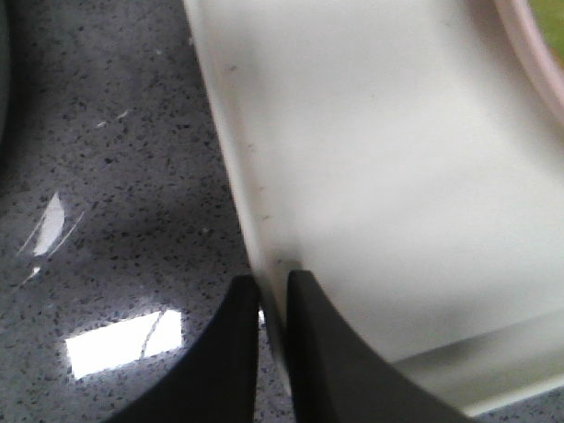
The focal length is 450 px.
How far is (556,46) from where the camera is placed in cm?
13.8

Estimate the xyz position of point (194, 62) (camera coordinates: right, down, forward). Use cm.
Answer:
(-3.9, -6.6, 20.0)

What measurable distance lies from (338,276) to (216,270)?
8.0 cm

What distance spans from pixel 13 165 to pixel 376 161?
0.15 metres

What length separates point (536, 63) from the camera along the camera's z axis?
0.13 metres

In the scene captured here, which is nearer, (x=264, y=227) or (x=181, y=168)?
(x=264, y=227)

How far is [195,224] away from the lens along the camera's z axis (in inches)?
7.89

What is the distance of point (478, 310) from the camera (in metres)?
0.14

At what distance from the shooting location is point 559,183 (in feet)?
0.47

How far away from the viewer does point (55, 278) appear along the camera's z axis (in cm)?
19.4

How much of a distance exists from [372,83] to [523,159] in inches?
2.06

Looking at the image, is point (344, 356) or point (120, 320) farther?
point (120, 320)

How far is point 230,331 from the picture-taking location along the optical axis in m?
0.09

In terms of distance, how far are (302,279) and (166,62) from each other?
13.1 cm

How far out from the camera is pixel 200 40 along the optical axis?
0.440 ft

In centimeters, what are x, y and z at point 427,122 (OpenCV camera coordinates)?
(4.4, -2.7, 14.0)

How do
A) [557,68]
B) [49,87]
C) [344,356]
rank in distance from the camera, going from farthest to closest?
1. [49,87]
2. [557,68]
3. [344,356]

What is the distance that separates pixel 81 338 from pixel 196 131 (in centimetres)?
10.1

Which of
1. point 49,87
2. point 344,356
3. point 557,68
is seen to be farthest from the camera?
point 49,87

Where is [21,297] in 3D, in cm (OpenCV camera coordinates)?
(-11.0, 3.6, 19.3)

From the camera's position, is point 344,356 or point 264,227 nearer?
point 344,356

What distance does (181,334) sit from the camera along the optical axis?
0.20 meters

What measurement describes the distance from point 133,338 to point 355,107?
13.6 cm
